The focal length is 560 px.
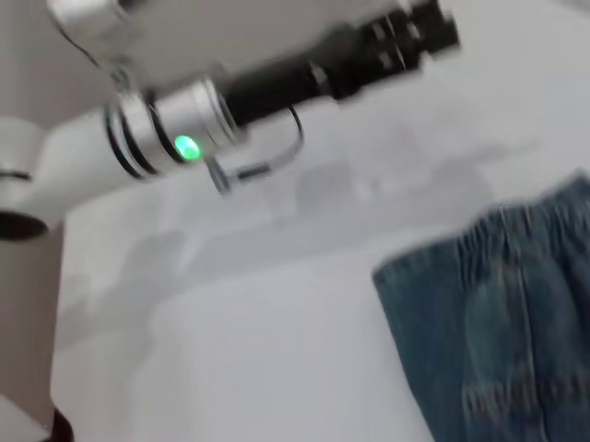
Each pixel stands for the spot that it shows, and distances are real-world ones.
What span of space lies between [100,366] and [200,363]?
9.1cm

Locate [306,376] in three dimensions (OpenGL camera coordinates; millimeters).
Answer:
(3, -103, -373)

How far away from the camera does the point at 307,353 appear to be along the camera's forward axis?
0.39 metres

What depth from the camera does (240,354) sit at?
40.5 cm

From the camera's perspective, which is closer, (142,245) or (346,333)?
(346,333)

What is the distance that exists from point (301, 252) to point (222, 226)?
9.8 centimetres

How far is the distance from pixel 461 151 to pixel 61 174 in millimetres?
319

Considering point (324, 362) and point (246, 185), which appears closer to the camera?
point (324, 362)

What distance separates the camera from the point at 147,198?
0.60 meters

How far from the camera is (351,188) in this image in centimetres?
49.7

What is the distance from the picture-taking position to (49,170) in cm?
38.7

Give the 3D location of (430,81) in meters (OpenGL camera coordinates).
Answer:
(0.132, 0.144, -0.575)

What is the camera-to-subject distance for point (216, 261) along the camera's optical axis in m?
0.49

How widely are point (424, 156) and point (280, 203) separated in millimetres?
136

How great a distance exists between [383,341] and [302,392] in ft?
0.21

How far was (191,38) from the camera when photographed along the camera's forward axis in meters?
1.12

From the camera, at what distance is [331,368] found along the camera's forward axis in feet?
1.22

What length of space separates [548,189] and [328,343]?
0.656 feet

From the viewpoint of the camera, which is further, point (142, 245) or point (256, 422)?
point (142, 245)

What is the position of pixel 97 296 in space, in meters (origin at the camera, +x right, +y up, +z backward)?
(-0.184, -0.067, -0.506)

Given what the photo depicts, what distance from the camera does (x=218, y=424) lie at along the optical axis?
14.48 inches
